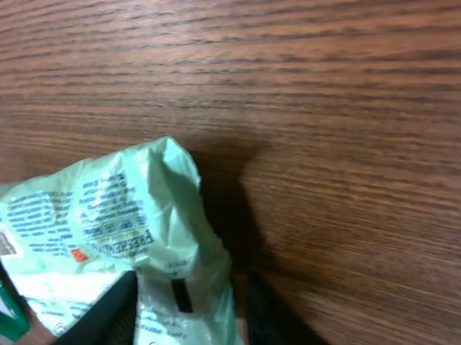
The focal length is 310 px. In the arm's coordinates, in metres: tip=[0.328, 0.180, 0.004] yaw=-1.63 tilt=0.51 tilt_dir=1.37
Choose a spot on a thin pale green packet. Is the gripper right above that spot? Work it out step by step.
Thin pale green packet: pixel (97, 220)
Spot straight below the gripper: (191, 285)
Error right in the picture: about -0.022 m
Error up in the picture: about 0.023 m
Picture right, in the arm's axes = (cos(yaw), sin(yaw)) = (cos(-1.63), sin(-1.63)) = (-0.059, -0.998)
Picture up, in the arm's axes = (-sin(yaw), cos(yaw)) = (0.998, -0.059)
Move = error right * picture right + error up * picture up = -0.022 * (-0.059, -0.998) + 0.023 * (0.998, -0.059) = (0.024, 0.021) m
Target = tip + move = (0.328, 0.180) + (0.024, 0.021) = (0.352, 0.201) m
Length of the move = sqrt(0.024^2 + 0.021^2) = 0.032 m
Lined up (within 0.02 m)? 0.032 >= 0.02, so no
